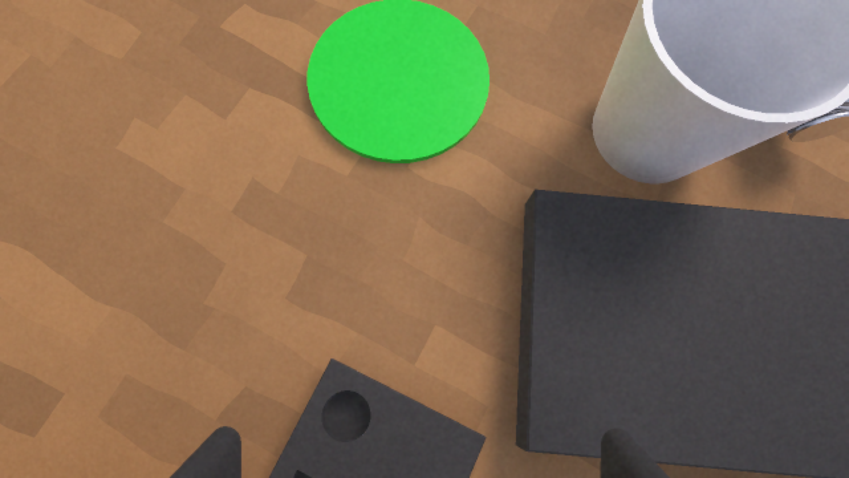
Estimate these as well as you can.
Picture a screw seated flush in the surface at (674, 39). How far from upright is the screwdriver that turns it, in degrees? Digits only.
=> 82
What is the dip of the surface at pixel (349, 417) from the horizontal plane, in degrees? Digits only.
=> 0
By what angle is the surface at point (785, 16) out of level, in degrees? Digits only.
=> 82
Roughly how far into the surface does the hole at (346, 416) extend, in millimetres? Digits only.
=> 8
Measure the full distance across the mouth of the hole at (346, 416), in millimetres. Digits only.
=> 19
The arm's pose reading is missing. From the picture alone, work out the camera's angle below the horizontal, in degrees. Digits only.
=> 74
